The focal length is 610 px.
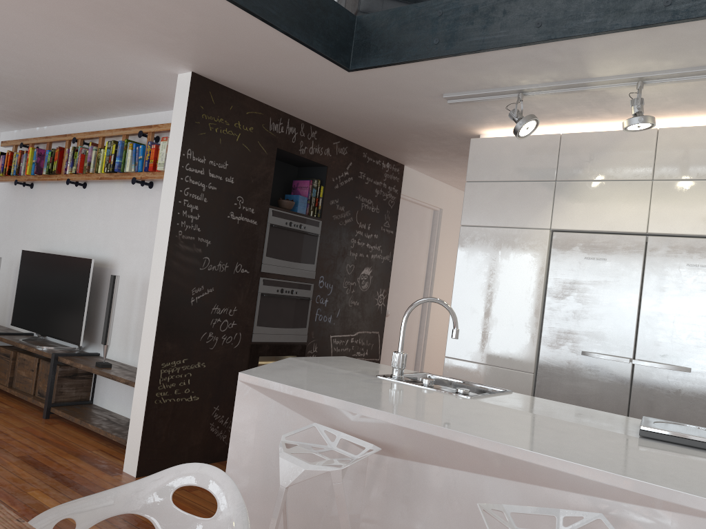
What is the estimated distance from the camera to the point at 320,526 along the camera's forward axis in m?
2.42

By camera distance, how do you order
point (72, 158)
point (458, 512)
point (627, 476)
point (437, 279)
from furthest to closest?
1. point (437, 279)
2. point (72, 158)
3. point (458, 512)
4. point (627, 476)

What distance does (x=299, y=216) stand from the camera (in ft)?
15.2

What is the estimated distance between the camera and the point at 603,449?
6.42ft

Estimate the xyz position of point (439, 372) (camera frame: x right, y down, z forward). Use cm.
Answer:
(93, 117, 659)

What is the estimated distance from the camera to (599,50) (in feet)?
9.09

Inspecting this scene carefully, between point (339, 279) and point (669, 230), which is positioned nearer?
point (669, 230)

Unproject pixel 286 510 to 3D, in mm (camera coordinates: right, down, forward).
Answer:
(-247, 916, 2273)

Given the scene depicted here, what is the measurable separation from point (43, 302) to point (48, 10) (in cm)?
295

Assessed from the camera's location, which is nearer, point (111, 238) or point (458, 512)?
point (458, 512)

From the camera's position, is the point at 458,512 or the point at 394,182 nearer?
the point at 458,512

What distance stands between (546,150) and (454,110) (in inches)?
25.4

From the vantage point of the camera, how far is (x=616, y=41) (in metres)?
2.66

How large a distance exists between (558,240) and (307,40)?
6.41 feet

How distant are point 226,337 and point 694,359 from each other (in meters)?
2.84

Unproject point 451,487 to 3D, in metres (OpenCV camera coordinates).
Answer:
(0.34, 0.77, 2.10)

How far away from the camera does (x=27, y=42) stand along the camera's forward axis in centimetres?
363

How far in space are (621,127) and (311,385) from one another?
2614 millimetres

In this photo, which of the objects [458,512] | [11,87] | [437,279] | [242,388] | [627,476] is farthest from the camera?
[437,279]

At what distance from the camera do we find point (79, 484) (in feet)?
11.4

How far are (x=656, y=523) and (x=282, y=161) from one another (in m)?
3.84

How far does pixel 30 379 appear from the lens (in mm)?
5085

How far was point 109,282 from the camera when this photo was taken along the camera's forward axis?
5063 mm
